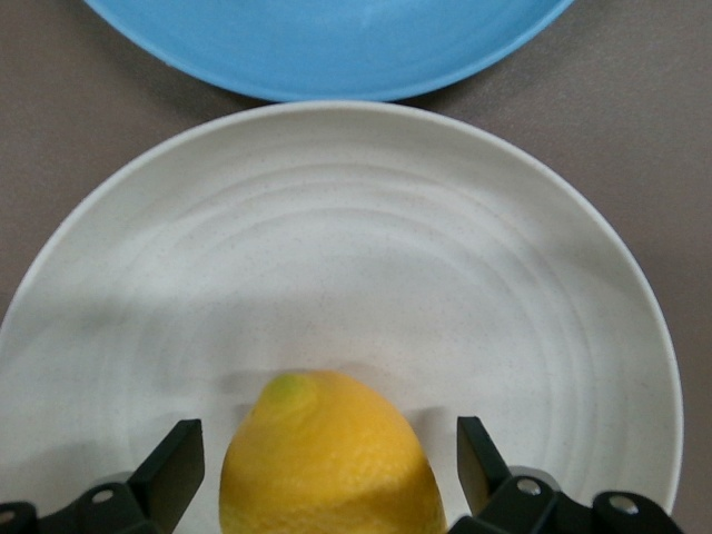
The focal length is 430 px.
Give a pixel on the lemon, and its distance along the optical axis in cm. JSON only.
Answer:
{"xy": [335, 456], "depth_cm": 11.8}

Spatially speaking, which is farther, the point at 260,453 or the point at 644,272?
the point at 644,272

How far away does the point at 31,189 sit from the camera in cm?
16.0

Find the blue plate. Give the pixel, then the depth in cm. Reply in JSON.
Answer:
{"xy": [335, 46], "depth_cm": 14.3}

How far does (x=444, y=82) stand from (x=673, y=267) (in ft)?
0.380

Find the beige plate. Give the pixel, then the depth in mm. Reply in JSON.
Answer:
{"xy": [367, 256], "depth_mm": 152}

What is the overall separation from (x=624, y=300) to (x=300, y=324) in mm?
108

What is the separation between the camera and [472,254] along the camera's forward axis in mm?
151

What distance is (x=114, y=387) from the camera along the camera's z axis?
0.508 feet

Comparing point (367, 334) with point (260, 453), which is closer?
point (260, 453)

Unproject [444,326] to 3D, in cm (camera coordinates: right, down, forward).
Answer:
(3.1, 2.1, 15.6)

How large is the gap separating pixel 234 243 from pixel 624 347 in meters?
0.137

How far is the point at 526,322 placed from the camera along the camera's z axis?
0.154 metres

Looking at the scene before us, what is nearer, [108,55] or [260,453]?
[260,453]

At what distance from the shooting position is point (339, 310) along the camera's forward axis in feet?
0.504

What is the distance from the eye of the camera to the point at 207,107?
15.6 centimetres

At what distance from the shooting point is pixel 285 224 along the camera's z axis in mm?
151

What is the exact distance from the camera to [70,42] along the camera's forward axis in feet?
0.501

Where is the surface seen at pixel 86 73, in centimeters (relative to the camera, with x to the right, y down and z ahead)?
(-9.9, -7.0, 15.4)

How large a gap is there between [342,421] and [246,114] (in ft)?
0.300
